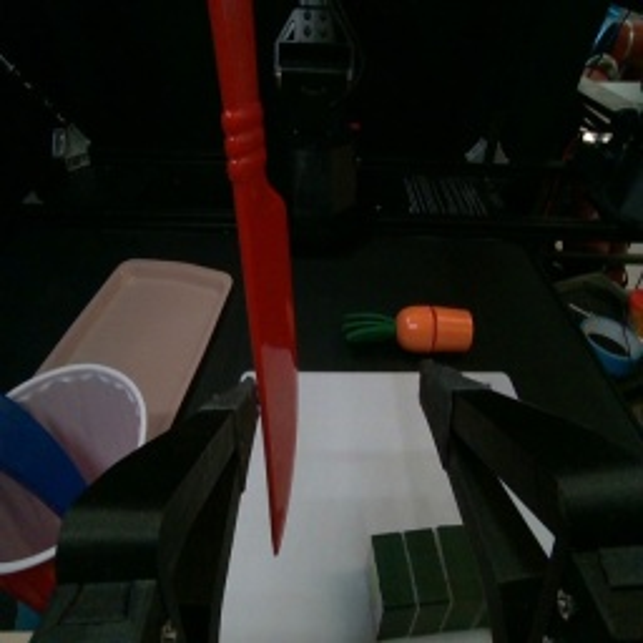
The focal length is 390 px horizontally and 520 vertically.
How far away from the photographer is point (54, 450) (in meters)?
0.22

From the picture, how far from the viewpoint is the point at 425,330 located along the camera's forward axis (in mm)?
370

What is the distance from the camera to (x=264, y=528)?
275mm

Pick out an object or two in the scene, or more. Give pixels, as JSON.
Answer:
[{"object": "pink tray", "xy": [139, 327]}, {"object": "white board", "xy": [342, 513]}]

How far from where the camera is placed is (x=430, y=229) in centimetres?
53.7

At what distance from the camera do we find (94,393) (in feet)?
0.76

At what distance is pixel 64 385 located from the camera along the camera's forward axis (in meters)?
0.23
